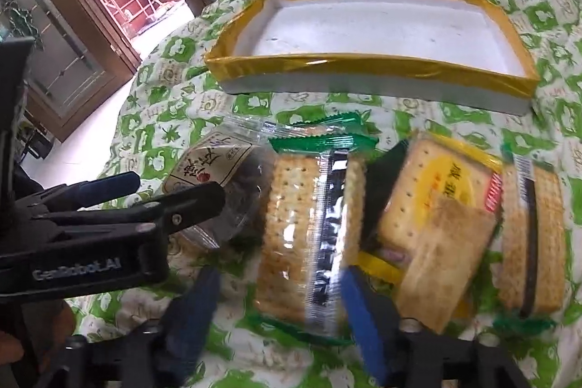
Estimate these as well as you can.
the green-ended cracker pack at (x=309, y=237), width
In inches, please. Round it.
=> 2
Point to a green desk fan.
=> not in view
